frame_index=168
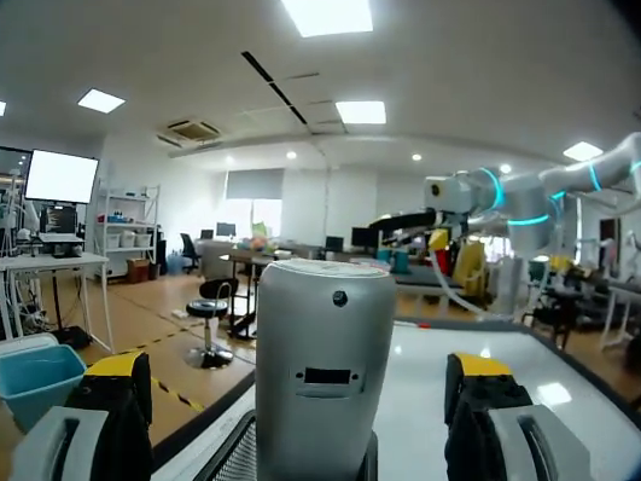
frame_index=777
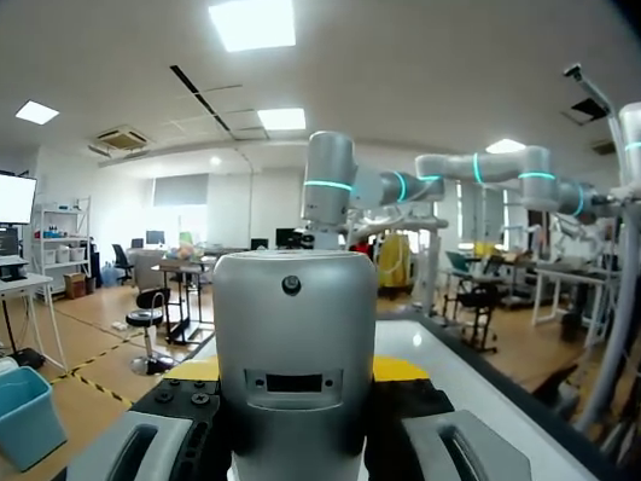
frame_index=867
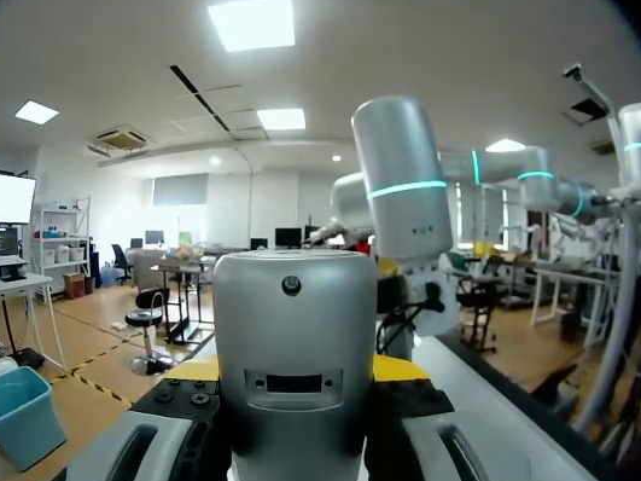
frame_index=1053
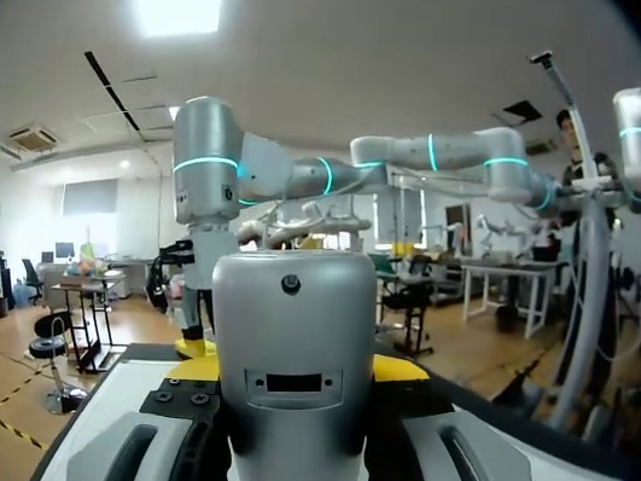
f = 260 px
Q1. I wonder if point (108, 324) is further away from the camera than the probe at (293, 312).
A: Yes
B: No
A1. A: Yes

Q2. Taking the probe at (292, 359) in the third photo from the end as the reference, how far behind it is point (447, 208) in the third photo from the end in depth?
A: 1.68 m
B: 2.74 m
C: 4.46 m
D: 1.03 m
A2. C: 4.46 m

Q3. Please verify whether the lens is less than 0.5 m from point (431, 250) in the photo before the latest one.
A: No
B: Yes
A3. B: Yes

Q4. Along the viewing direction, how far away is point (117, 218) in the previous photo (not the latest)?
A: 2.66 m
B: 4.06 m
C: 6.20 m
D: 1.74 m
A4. B: 4.06 m

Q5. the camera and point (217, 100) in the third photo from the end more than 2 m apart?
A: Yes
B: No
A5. A: Yes

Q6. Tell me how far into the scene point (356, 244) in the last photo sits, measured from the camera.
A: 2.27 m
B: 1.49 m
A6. A: 2.27 m

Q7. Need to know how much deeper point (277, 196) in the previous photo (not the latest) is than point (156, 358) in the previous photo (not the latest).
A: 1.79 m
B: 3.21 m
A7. B: 3.21 m

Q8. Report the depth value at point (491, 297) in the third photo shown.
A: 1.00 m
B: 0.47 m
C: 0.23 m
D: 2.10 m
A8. D: 2.10 m

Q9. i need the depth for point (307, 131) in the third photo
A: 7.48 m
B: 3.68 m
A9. B: 3.68 m

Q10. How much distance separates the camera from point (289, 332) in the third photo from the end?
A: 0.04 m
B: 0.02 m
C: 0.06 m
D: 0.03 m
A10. C: 0.06 m

